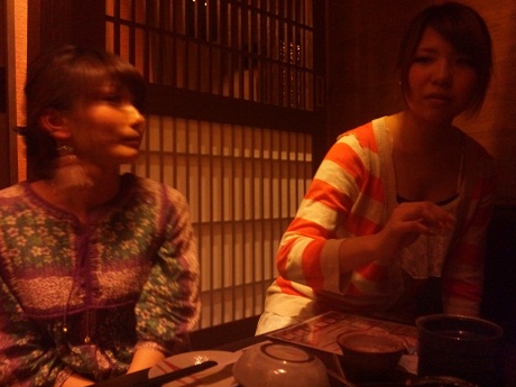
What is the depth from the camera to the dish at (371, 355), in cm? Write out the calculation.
Opposite edges: (339, 347), (406, 348)
Actual size across the view ≈ 9.1 cm
Size in the image = √((406 − 339)² + (348 − 347)²) = 67 px
Focal length ≈ 480 px
Depth = focal length × actual size / size in the image = 480 × 9.1 / 67 = 65.2 cm
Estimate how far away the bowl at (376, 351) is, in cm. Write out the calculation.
Opposite edges: (340, 348), (407, 348)
Actual size across the view ≈ 9.1 cm
Size in the image = 407 − 340 = 67 px
Depth = focal length × actual size / size in the image = 480 × 9.1 / 67 = 65.2 cm
